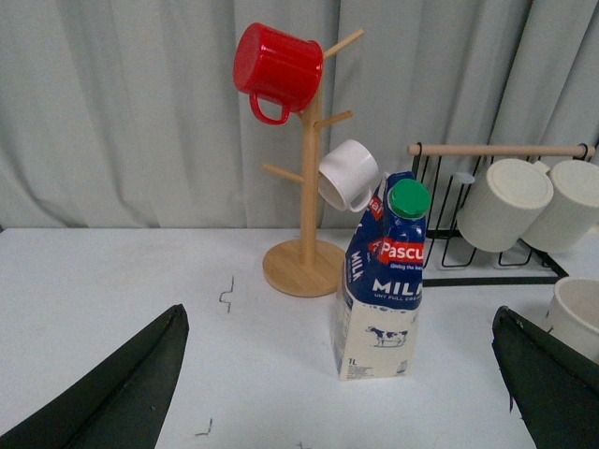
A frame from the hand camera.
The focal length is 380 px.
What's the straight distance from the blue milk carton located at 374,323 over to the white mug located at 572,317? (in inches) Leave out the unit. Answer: 7.4
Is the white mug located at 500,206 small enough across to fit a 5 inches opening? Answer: yes
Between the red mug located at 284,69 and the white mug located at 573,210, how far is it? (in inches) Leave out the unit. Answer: 14.2
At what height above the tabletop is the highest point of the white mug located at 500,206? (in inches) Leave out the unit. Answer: 6.7
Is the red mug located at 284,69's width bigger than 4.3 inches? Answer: no
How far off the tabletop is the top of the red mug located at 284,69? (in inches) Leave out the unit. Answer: 12.0
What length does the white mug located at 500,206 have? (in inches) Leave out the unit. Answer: 4.7
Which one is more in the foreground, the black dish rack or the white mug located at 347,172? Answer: white mug
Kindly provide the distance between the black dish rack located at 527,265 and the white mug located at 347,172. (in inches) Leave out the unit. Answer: 12.4
